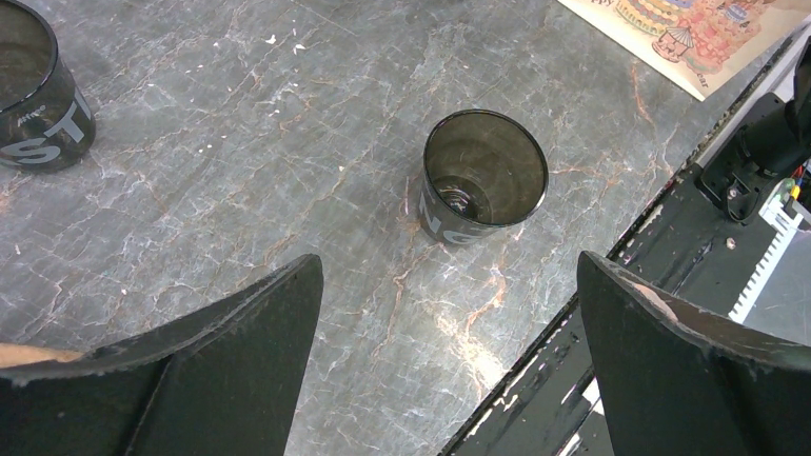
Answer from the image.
how far is the hand from the black cup at <47, 126> at the finger tips
Report lengths in millimeters.
Answer: approximately 288 mm
